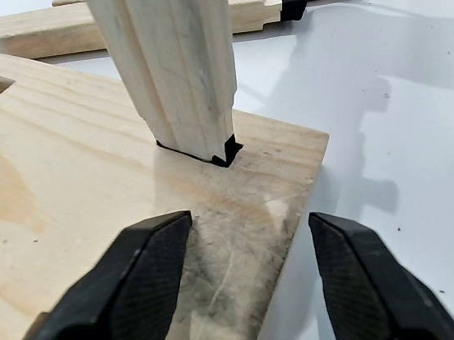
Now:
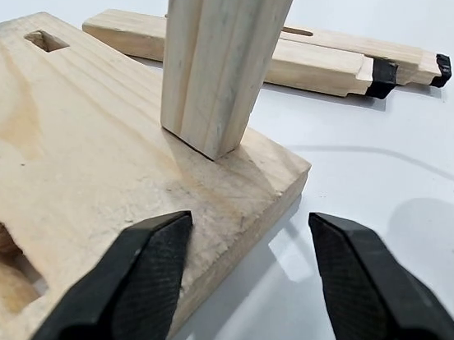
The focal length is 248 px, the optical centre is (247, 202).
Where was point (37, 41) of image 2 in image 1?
out of view
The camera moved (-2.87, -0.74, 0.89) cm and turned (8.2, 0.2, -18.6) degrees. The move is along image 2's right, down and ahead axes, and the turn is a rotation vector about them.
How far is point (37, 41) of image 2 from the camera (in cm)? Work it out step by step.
Match in image 1: out of view, so can't triangulate
Depth ≈ 20.4 cm
